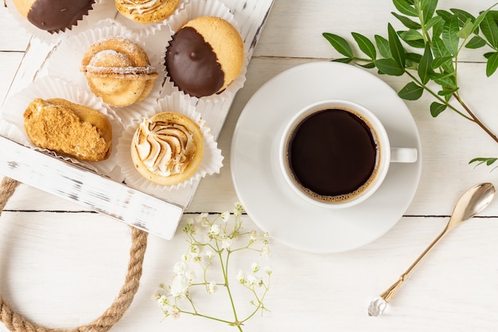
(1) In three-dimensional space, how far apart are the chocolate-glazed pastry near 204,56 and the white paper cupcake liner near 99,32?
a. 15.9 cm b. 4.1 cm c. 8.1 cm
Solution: c.
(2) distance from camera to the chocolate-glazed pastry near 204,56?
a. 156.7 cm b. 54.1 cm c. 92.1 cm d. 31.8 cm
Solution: b.
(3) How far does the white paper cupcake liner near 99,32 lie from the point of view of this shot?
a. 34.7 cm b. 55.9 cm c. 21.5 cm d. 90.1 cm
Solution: b.
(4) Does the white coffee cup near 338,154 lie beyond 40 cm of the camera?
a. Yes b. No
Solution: a.
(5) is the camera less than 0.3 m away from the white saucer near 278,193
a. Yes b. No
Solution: b.
